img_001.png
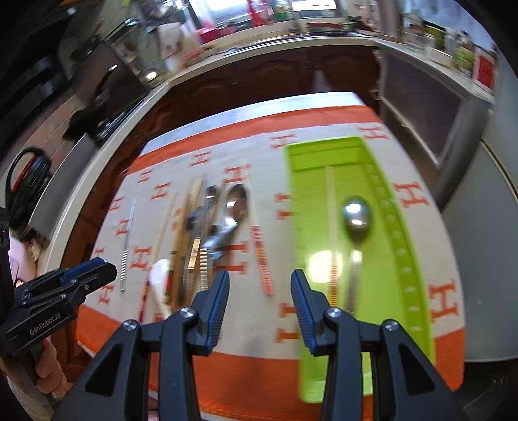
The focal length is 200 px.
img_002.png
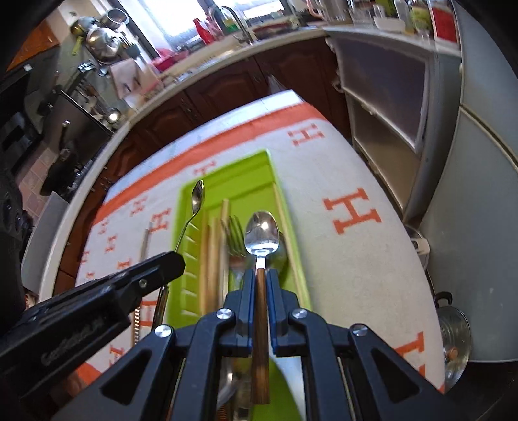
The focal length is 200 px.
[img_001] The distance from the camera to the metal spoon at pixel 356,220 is 8.2 inches.
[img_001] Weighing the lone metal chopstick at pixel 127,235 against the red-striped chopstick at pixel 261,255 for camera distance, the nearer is the red-striped chopstick.
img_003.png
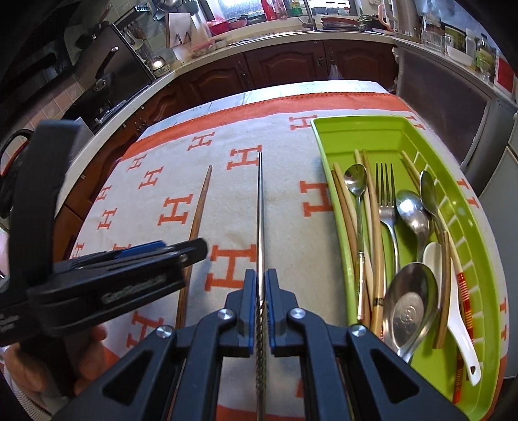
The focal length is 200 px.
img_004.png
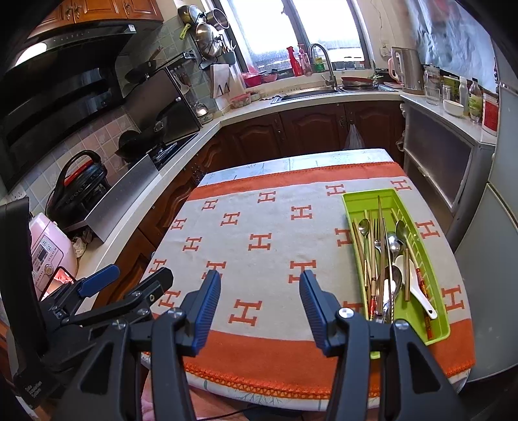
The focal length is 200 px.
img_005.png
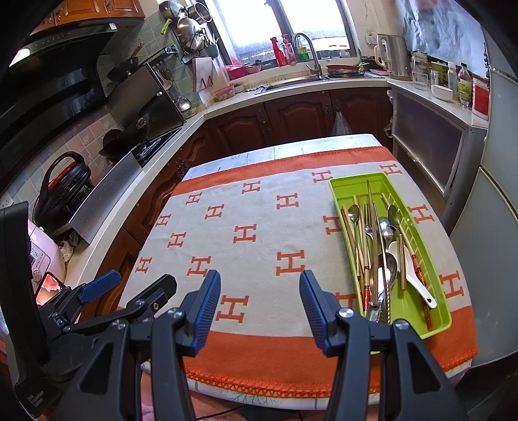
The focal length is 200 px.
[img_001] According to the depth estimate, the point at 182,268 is 10.0 inches from the camera.
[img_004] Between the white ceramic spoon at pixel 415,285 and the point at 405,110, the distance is 40.8 inches.
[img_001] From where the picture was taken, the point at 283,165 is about 12.3 inches away.
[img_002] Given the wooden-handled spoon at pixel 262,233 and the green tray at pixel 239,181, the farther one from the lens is the green tray.
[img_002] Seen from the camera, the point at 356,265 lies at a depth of 5.9 inches.
